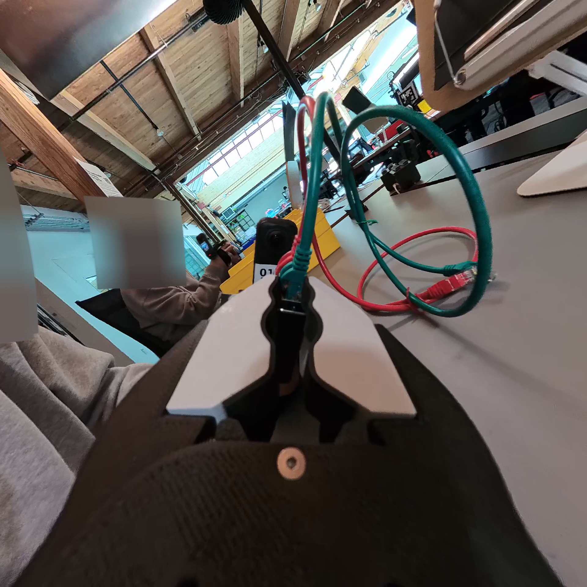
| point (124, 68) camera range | 3.15 m |
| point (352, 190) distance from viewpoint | 0.21 m |
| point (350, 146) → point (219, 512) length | 5.32 m |
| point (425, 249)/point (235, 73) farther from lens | point (235, 73) |
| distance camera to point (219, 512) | 0.04 m |
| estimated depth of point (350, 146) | 4.50 m |
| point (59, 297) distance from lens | 3.28 m |
